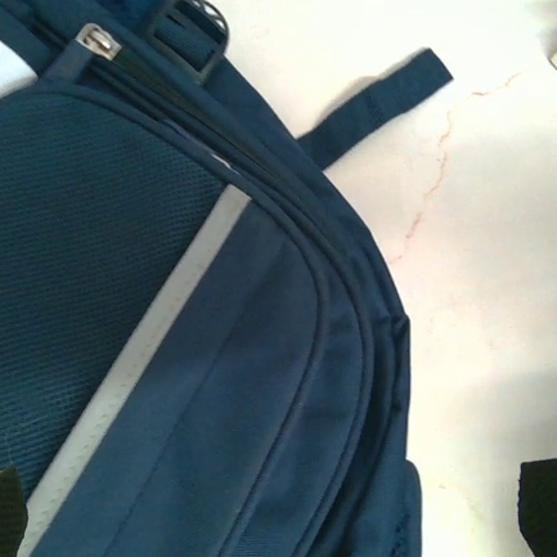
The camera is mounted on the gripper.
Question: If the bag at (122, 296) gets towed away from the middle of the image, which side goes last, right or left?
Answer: right

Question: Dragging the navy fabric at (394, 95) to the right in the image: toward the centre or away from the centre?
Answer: away from the centre

